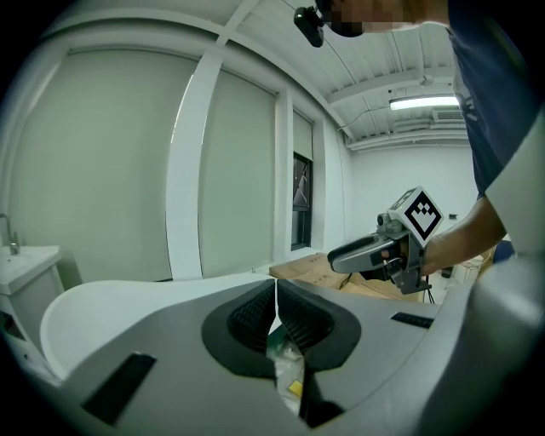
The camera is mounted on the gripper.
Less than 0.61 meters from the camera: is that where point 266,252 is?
No.
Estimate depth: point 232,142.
I'd estimate 1.0 meters.
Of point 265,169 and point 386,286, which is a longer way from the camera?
My answer is point 265,169.
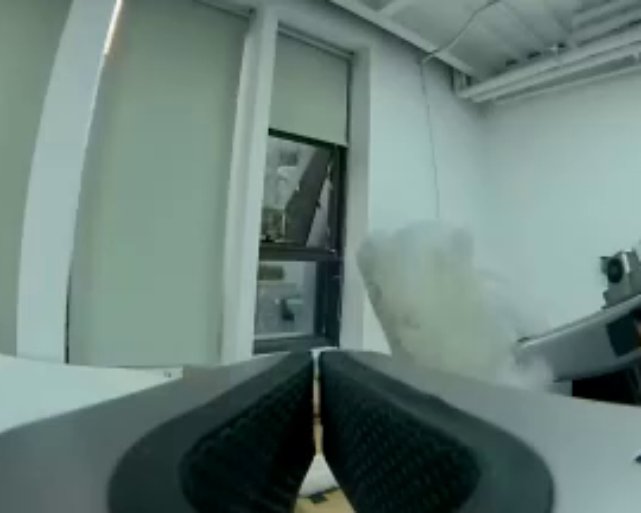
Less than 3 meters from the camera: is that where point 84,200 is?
Yes.
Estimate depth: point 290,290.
I'd estimate 2.4 meters.
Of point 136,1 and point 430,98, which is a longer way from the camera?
My answer is point 430,98.
